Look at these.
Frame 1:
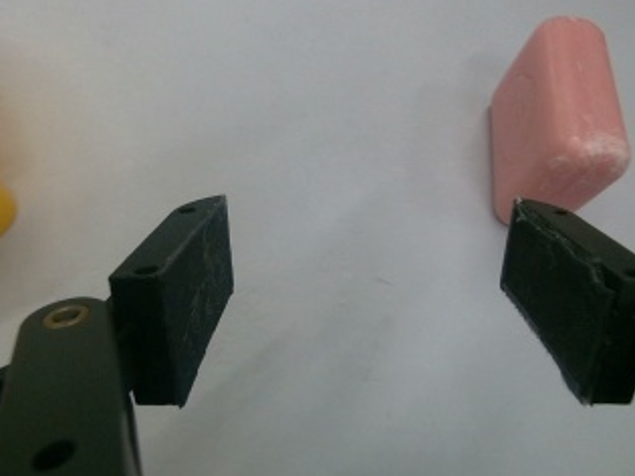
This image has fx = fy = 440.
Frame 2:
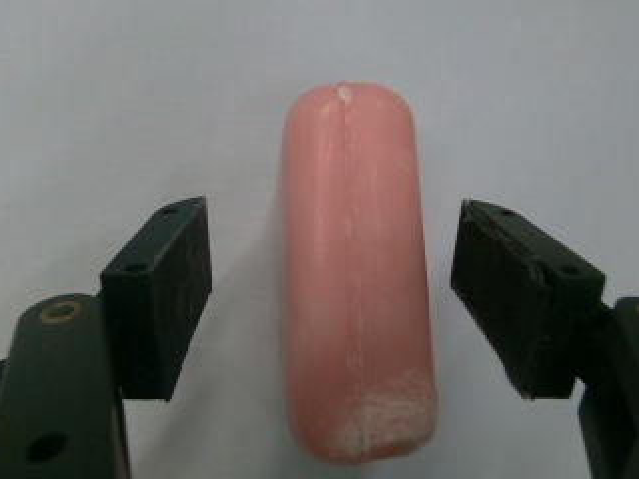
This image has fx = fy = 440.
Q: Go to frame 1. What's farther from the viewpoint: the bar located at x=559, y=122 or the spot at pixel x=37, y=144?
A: The spot at pixel x=37, y=144
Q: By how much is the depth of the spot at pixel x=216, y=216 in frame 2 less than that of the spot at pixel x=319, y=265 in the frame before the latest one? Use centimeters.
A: 3.3 cm
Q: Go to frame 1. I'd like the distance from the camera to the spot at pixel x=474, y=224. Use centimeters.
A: 18.7 cm
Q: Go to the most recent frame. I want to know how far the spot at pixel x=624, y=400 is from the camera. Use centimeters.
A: 6.4 cm
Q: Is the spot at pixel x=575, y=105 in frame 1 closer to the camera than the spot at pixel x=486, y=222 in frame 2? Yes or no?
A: No
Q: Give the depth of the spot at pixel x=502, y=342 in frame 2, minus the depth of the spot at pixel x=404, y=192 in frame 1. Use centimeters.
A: -10.2 cm
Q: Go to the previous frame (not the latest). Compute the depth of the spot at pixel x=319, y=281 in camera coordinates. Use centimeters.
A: 16.9 cm
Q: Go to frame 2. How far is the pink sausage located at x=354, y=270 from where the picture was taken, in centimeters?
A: 8.5 cm
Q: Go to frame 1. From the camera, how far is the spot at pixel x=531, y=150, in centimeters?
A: 16.1 cm
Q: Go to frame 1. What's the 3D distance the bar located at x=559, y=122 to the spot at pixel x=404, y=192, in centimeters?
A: 6.6 cm
